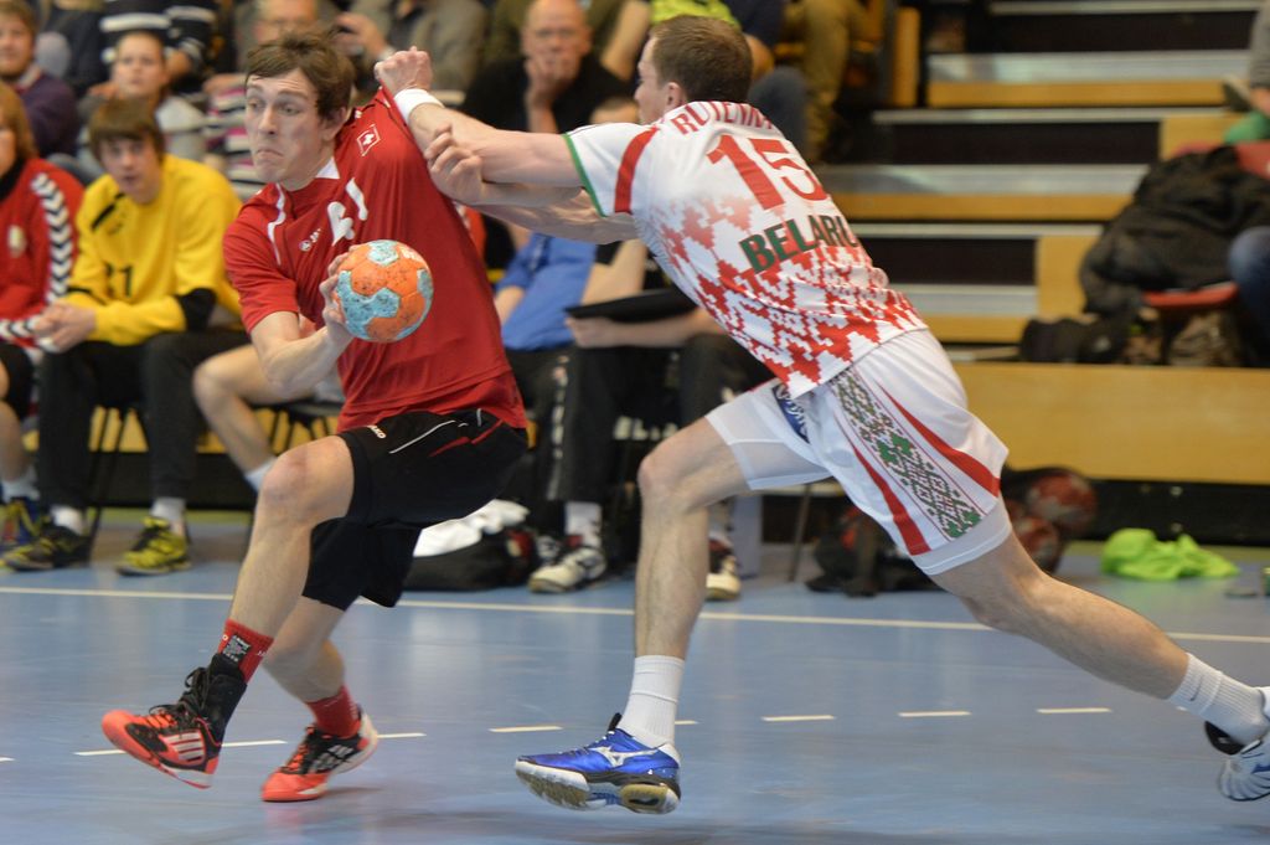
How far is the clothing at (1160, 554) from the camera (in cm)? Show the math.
Edges: (1100, 554), (1238, 569)
Actual span ~ 37.4 cm
Span in the image = sqrt((1238 - 1100)**2 + (569 - 554)**2) = 139 px
Focal length ~ 4920 px
Depth = focal length * actual span / span in the image = 4920 * 37.4 / 139 = 1323.8 cm
